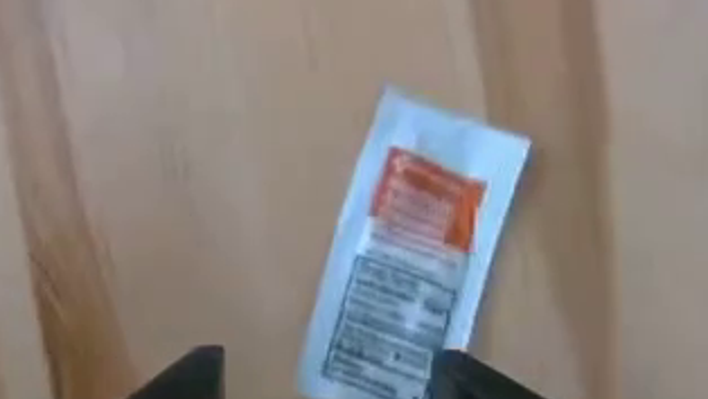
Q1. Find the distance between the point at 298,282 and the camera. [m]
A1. 0.141 m

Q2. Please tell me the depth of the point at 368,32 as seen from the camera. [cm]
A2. 15.5 cm

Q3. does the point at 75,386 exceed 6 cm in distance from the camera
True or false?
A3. true

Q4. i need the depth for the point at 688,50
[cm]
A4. 17.9 cm

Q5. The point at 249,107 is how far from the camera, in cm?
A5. 14.4 cm

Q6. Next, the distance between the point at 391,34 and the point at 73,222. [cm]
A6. 7.5 cm

